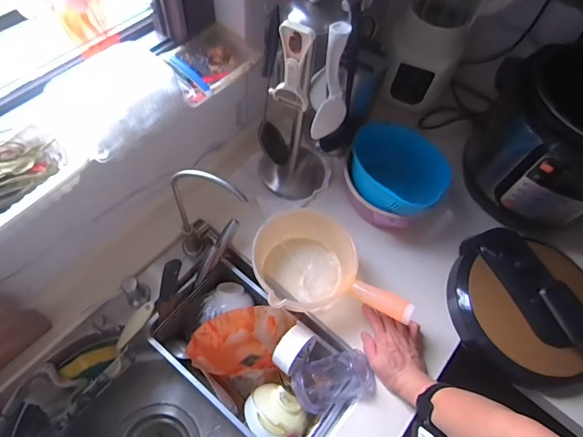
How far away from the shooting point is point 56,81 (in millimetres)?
535

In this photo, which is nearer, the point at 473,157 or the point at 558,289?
the point at 558,289

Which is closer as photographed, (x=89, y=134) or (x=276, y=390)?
(x=89, y=134)

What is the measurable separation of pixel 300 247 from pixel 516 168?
1.406 feet

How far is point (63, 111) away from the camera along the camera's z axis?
537 mm

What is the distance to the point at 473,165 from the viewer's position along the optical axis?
85.3 cm

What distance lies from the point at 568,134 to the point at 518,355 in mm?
390

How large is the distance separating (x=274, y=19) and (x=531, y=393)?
79.8 centimetres

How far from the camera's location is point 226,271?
32.84 inches

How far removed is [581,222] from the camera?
2.672ft

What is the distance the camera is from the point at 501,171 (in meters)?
0.770

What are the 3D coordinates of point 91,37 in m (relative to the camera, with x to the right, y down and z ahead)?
(-0.301, -0.272, 0.567)

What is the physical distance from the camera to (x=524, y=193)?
0.748m

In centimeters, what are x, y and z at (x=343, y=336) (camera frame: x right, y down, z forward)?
(9.5, 22.0, 71.8)

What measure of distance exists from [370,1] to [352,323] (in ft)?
1.886

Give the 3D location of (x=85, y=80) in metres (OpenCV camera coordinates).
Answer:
(-0.299, -0.199, 0.546)

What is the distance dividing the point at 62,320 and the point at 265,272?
38.2 cm

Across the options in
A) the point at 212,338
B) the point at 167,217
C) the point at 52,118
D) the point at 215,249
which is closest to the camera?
the point at 52,118

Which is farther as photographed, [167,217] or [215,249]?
[167,217]

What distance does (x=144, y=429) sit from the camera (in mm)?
813

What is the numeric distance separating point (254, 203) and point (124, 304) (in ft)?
1.048

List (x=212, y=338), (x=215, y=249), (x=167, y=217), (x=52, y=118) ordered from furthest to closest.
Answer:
1. (x=167, y=217)
2. (x=215, y=249)
3. (x=212, y=338)
4. (x=52, y=118)

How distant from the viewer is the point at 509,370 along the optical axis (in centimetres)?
69.7
